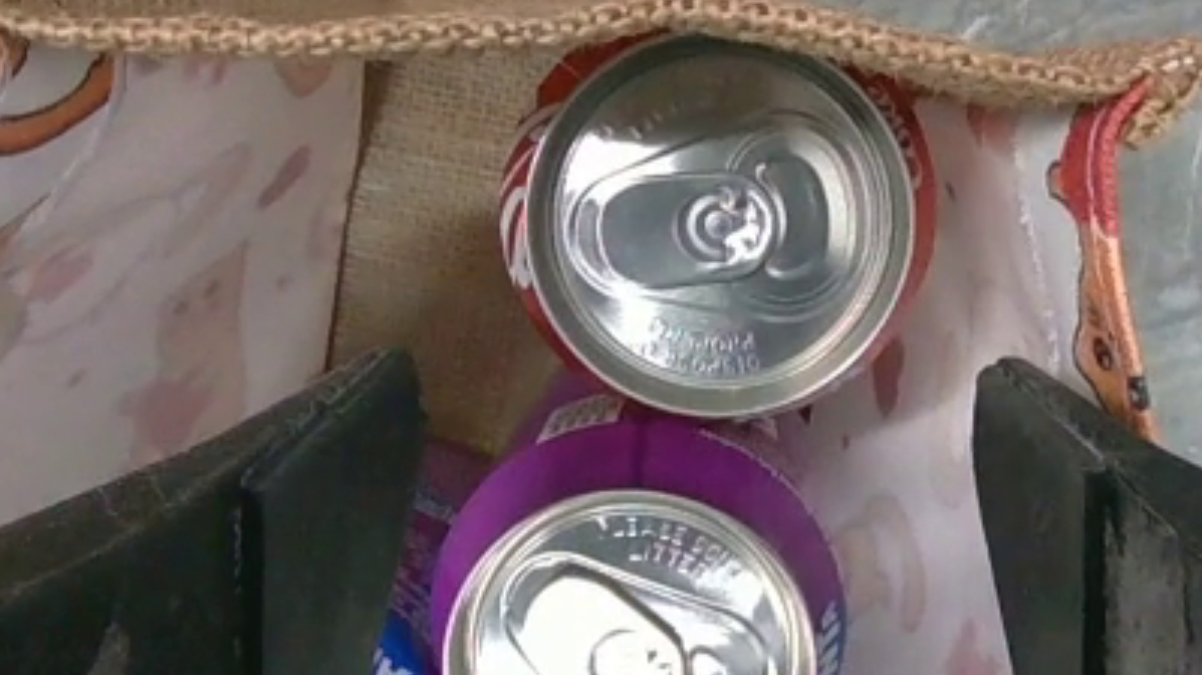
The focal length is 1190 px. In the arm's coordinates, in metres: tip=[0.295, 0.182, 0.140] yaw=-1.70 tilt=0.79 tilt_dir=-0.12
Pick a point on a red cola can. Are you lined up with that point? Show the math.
Red cola can: at (715, 203)
Where the gripper would land if it went straight down: (722, 348)
Offset right in the picture ≈ -0.001 m
Offset up in the picture ≈ 0.021 m
Picture right, in the arm's axes = (cos(yaw), sin(yaw)) = (cos(-1.70), sin(-1.70)) = (-0.129, -0.992)
Picture up, in the arm's axes = (-sin(yaw), cos(yaw)) = (0.992, -0.129)
Move = offset right × picture right + offset up × picture up = -0.001 × (-0.129, -0.992) + 0.021 × (0.992, -0.129) = (0.021, -0.002) m
Goal = tip + move = (0.295, 0.182) + (0.021, -0.002) = (0.316, 0.180) m
Length of the move = √(0.021² + (-0.002)²) = 0.021 m
Lined up (within 0.02 m)? 0.021 ≥ 0.02, so no
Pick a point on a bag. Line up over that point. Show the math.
Bag: at (209, 185)
Where the gripper would land if it went straight down: (722, 348)
Offset right in the picture ≈ -0.089 m
Offset up in the picture ≈ 0.021 m
Picture right, in the arm's axes = (cos(yaw), sin(yaw)) = (cos(-1.70), sin(-1.70)) = (-0.129, -0.992)
Picture up, in the arm's axes = (-sin(yaw), cos(yaw)) = (0.992, -0.129)
Move = offset right × picture right + offset up × picture up = -0.089 × (-0.129, -0.992) + 0.021 × (0.992, -0.129) = (0.032, 0.086) m
Goal = tip + move = (0.295, 0.182) + (0.032, 0.086) = (0.327, 0.268) m
Length of the move = √(0.032² + 0.086²) = 0.092 m
Lined up before moving (within 0.02 m)? 0.092 ≥ 0.02, so no
